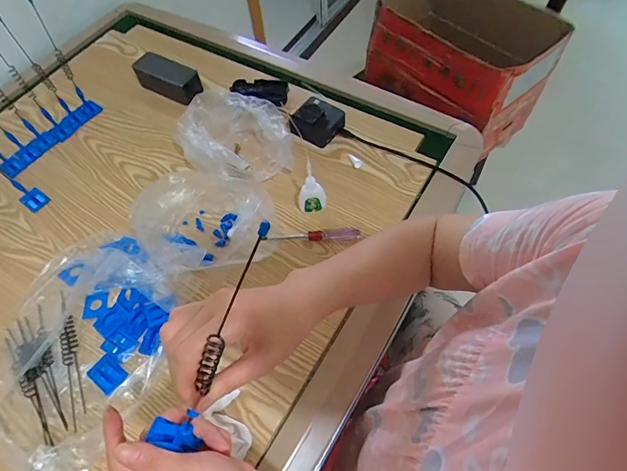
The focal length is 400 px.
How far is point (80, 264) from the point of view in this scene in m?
0.60

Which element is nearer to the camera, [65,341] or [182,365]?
[182,365]

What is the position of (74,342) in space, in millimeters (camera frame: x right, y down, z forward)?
(-328, 147, 552)

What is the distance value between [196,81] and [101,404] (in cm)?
56.3

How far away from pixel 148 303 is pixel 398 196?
41.8cm

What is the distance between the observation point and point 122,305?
1.895ft

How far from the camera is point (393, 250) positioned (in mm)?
406

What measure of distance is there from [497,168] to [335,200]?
3.387 ft

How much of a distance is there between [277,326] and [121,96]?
0.72 meters

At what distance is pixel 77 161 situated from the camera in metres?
0.73

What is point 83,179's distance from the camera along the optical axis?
70.9 cm

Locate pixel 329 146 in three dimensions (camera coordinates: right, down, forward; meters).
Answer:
(0.028, -0.158, 0.714)

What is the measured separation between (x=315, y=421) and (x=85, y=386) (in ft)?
0.99

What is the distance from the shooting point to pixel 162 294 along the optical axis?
570 mm

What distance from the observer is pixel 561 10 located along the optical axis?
1.09m

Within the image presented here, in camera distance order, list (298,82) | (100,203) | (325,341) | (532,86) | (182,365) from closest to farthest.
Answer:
(182,365) < (325,341) < (100,203) < (298,82) < (532,86)

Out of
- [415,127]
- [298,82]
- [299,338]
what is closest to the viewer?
[299,338]

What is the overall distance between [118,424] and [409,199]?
50.7cm

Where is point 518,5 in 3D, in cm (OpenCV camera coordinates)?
(56.3, -63.0, 110.1)

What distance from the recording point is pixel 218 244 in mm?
625

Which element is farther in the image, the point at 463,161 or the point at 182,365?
the point at 463,161

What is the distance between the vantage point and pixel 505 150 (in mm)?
1364

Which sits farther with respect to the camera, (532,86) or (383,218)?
(532,86)
